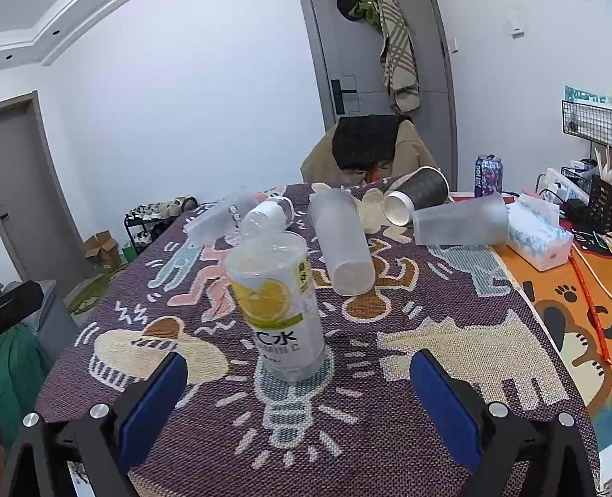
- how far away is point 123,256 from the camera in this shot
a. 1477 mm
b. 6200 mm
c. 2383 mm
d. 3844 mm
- c
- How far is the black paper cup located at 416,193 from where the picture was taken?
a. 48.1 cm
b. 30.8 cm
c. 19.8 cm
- a
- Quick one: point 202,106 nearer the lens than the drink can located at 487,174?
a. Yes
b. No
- b
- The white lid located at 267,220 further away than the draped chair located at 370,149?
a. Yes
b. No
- b
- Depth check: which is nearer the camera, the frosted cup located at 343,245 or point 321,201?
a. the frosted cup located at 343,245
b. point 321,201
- a
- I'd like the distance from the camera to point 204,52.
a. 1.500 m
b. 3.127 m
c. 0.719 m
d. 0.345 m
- a
